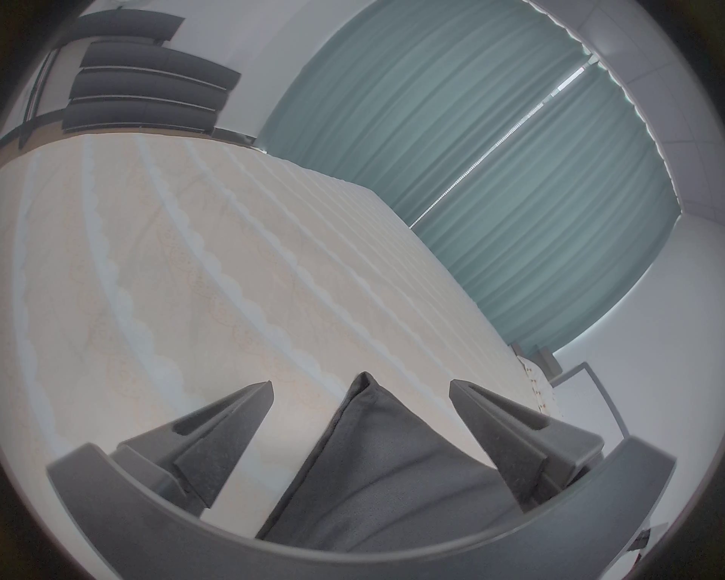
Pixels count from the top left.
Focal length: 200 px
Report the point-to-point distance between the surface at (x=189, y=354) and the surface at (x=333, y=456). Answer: 0.11 metres
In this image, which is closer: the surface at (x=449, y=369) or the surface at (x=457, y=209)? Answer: the surface at (x=449, y=369)
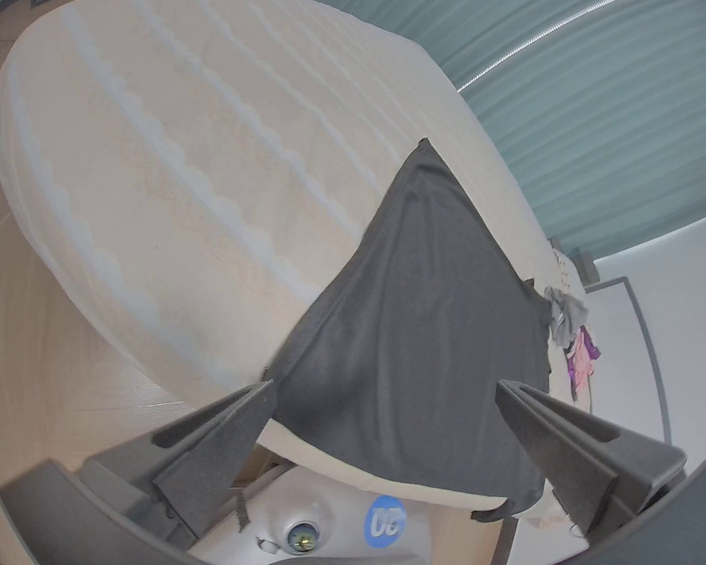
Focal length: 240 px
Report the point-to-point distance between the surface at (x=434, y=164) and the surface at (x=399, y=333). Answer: 0.30 metres
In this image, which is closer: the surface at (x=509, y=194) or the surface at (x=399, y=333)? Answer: the surface at (x=399, y=333)
